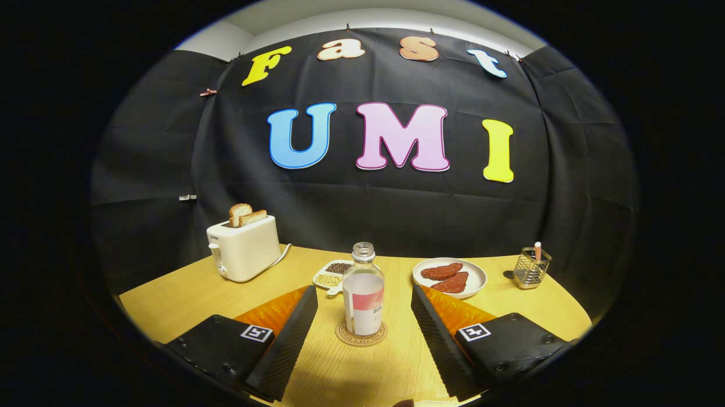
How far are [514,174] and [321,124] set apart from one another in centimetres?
83.8

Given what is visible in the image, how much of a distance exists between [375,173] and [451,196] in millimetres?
306

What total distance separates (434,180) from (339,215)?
0.402 meters

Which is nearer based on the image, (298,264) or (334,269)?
(334,269)

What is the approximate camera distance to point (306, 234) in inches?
31.35

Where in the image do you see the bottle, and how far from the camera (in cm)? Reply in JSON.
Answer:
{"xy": [363, 296], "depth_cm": 20.4}

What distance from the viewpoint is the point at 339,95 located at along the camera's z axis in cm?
68.0

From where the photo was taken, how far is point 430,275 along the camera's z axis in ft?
1.384

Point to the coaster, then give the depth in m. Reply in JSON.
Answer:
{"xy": [360, 334], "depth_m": 0.230}

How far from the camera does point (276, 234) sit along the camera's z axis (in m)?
0.551

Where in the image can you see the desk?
[188,299]

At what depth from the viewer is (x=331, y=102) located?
2.262 feet

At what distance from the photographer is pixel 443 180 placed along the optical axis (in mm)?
663

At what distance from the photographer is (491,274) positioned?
0.420m

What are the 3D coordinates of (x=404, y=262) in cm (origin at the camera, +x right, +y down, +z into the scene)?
(11.1, 17.7, 47.0)

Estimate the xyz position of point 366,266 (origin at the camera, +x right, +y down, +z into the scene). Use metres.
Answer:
(0.004, 0.085, 0.212)

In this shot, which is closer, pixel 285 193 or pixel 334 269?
pixel 334 269

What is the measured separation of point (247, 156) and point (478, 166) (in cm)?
103.6

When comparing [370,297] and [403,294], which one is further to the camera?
[403,294]

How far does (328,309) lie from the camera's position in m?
0.313
